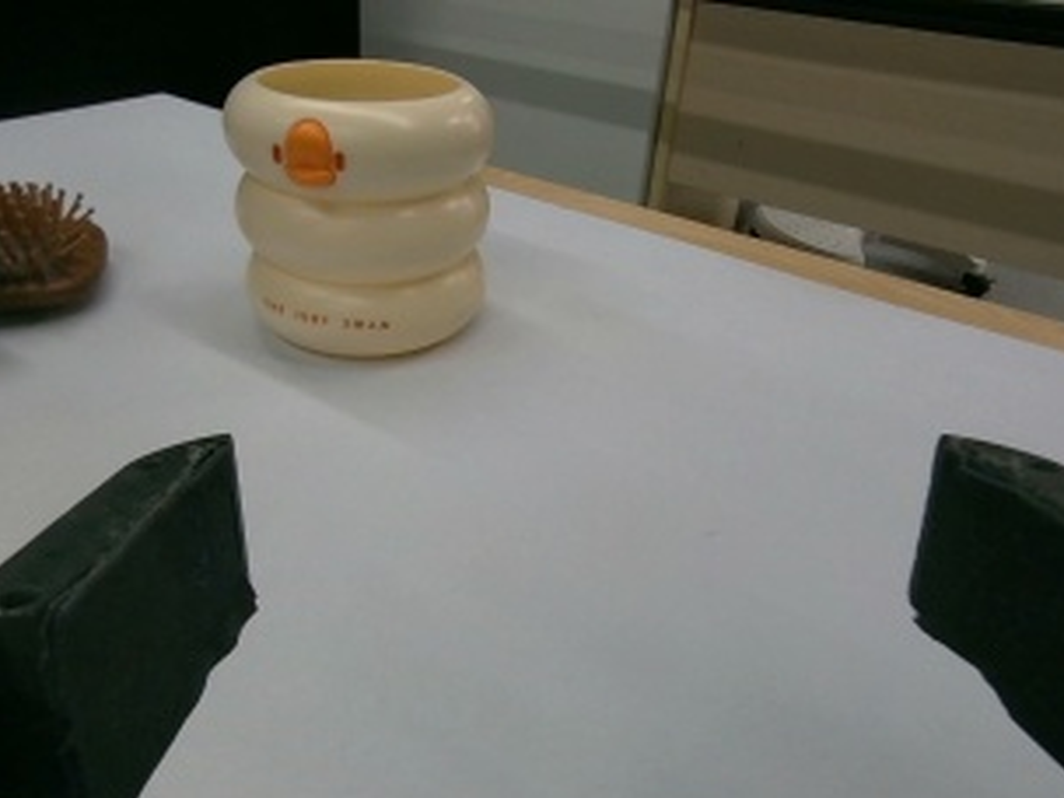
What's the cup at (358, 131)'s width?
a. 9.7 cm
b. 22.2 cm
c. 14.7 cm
a
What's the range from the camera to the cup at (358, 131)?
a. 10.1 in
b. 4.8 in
a
